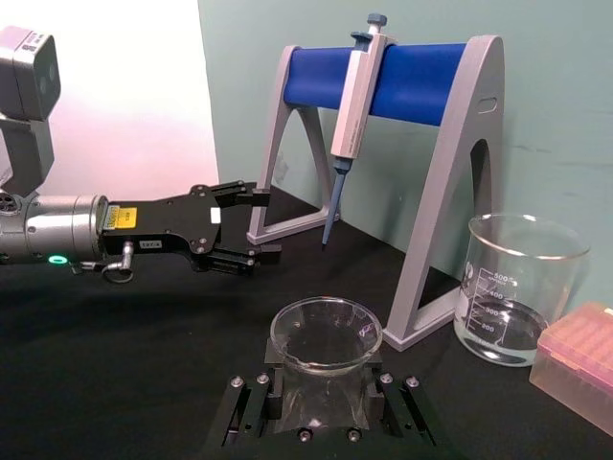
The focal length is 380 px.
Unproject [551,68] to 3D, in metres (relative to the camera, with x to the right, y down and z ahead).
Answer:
(0.221, -0.145, 0.334)

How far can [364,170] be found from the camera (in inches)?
22.56

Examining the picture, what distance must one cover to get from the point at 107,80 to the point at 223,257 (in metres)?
0.762

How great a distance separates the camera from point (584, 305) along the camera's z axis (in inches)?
13.11

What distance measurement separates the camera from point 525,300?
12.19 inches

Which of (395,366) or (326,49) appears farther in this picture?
(326,49)

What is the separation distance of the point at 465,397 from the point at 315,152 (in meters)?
0.390

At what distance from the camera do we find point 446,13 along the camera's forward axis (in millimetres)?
401

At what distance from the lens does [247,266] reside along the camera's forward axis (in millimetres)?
314

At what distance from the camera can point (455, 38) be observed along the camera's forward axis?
15.77 inches

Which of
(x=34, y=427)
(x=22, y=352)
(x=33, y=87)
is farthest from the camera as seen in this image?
(x=22, y=352)

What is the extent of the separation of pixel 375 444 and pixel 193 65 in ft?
3.274

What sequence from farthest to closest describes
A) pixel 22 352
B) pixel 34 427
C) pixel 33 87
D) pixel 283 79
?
pixel 283 79
pixel 22 352
pixel 34 427
pixel 33 87

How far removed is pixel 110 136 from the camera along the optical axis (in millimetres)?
907

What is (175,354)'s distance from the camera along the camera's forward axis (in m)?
0.356

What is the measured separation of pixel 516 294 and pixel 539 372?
6.9cm

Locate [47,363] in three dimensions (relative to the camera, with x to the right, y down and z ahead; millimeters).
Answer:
(-239, 124, 347)

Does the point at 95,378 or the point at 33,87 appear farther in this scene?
the point at 95,378

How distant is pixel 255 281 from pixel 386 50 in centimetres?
29.8

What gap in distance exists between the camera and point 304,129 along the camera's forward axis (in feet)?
2.232

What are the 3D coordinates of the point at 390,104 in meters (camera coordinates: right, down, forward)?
(0.083, -0.121, 0.363)

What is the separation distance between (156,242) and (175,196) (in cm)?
5.0
